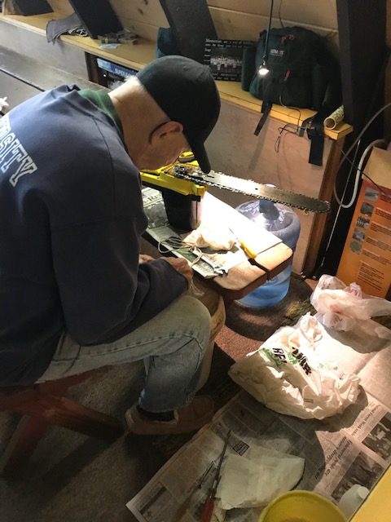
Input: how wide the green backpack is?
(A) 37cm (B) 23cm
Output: (A)
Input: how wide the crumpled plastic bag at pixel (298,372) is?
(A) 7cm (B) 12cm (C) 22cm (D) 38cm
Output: (D)
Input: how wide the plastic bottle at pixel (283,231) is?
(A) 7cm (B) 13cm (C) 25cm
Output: (C)
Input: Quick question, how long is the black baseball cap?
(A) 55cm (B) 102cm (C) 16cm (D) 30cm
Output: (D)
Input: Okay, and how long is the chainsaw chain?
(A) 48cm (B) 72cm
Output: (A)
